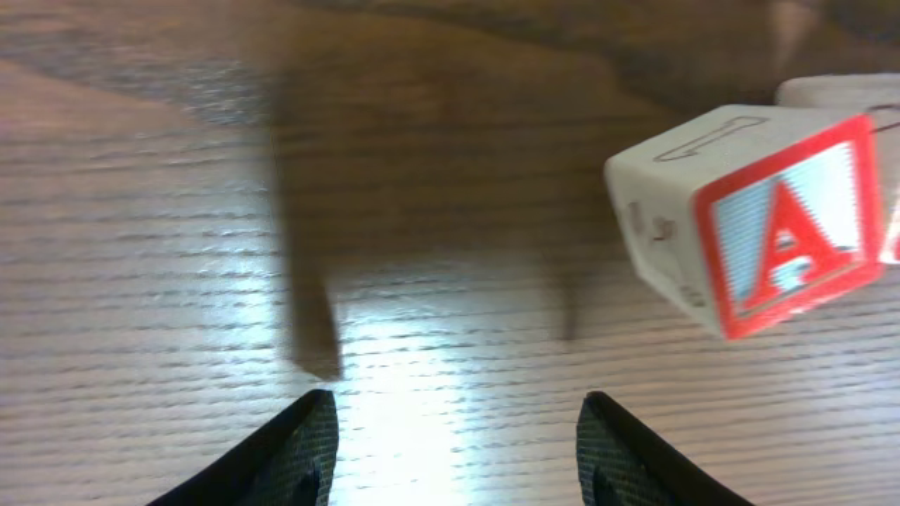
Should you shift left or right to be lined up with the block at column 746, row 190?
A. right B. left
A
